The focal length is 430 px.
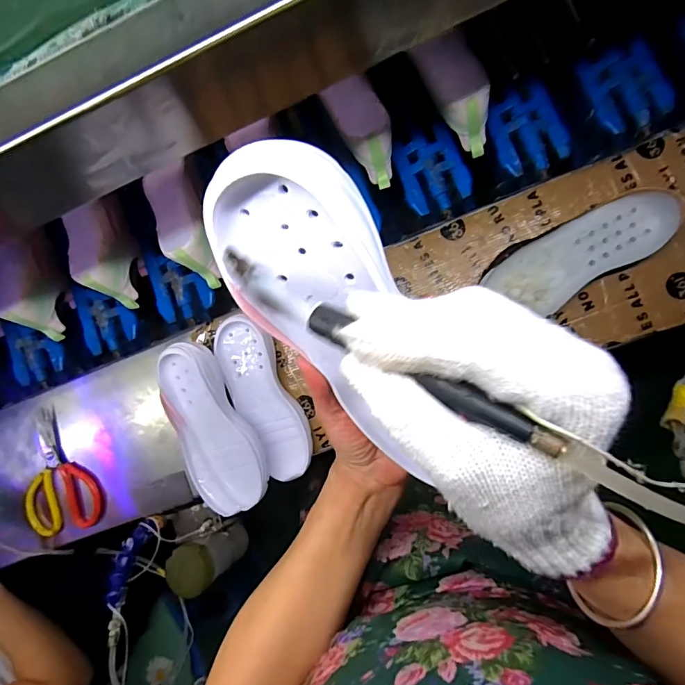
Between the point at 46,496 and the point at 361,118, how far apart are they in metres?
0.703

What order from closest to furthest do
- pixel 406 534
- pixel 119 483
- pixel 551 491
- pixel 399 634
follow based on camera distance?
1. pixel 551 491
2. pixel 399 634
3. pixel 406 534
4. pixel 119 483

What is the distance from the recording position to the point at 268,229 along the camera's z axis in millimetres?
220

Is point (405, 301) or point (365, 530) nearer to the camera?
point (405, 301)

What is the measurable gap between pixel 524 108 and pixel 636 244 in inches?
9.24

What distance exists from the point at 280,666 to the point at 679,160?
669 mm

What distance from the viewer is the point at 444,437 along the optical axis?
162mm

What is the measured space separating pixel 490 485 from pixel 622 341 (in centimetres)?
48.1

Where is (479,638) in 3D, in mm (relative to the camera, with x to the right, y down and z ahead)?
(75, 161, 232)

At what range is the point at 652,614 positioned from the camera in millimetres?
209

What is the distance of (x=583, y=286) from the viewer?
52.9cm

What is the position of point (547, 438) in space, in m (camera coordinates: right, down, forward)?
(0.072, 0.034, 0.150)

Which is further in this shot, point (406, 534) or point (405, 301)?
point (406, 534)

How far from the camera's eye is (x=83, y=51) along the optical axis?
0.241 metres

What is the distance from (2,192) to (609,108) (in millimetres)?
890

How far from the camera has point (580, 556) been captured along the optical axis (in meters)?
0.185

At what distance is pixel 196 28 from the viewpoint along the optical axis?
0.751 ft

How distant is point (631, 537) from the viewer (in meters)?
0.222

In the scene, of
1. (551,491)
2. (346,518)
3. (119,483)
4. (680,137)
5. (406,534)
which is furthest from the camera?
(119,483)

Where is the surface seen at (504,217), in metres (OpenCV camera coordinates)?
(0.211, -0.163, 0.556)

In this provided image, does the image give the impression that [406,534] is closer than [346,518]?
No

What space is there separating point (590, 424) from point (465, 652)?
0.504 feet

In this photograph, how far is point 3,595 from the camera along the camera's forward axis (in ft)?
1.959
